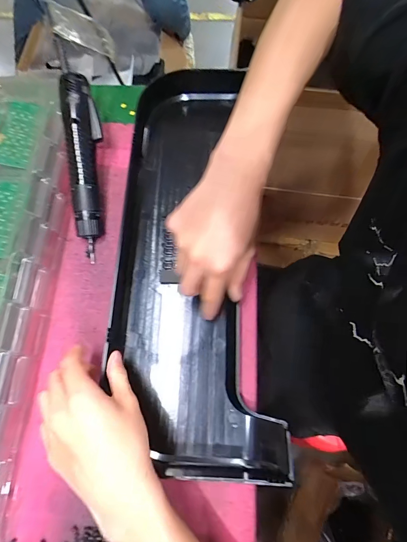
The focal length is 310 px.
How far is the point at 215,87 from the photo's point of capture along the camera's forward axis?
0.45 meters

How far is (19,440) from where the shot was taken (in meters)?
0.33

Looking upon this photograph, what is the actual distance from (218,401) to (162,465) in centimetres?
8.4

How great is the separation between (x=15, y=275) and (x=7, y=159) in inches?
6.03

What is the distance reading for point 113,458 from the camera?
240 millimetres

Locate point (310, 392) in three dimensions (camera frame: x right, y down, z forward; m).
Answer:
(0.179, 0.204, 0.522)

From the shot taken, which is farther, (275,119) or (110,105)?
(110,105)

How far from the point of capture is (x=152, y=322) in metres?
0.37

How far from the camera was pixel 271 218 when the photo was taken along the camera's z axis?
2.749 feet

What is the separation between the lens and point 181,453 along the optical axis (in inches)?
12.73

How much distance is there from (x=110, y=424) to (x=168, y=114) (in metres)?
0.41

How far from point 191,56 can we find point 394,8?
1.45 meters

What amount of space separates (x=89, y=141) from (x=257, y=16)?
70.7 cm

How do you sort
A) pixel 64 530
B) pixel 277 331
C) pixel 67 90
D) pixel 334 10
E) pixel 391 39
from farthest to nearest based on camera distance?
pixel 277 331
pixel 67 90
pixel 64 530
pixel 334 10
pixel 391 39

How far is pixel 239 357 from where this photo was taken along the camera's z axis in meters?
0.35

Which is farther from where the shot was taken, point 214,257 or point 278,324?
point 278,324

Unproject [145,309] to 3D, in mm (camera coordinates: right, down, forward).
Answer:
(-69, 46, 373)

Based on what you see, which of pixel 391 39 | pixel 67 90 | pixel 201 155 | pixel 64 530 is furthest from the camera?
pixel 201 155

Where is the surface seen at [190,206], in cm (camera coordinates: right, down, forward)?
(-1.2, -6.1, 29.5)

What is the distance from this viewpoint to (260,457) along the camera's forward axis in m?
0.31

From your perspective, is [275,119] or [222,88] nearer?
[275,119]

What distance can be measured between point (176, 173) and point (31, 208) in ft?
0.62

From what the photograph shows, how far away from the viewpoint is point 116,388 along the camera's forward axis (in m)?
0.29
